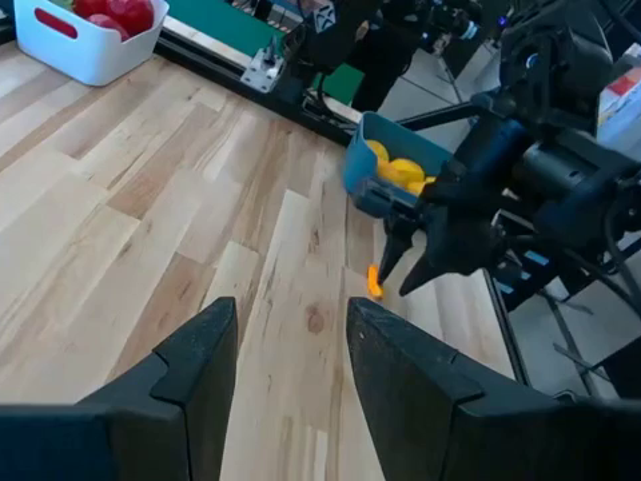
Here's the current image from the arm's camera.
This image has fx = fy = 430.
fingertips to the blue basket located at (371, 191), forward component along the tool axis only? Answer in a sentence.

The forward offset of the blue basket located at (371, 191) from the gripper's fingertips along the tool axis is 12.2 inches.

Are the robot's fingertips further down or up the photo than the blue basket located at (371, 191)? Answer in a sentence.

The robot's fingertips are further down in the photo.

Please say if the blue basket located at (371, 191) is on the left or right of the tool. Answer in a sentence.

To center on the blue basket located at (371, 191), the arm must translate right.

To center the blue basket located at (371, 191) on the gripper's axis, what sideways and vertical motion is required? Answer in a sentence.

The in-plane displacement from the gripper axis to the blue basket located at (371, 191) amounts to 3.9 inches right and 1.5 inches down.

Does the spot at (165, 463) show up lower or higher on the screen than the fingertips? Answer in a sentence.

The spot at (165, 463) is lower in the photo.

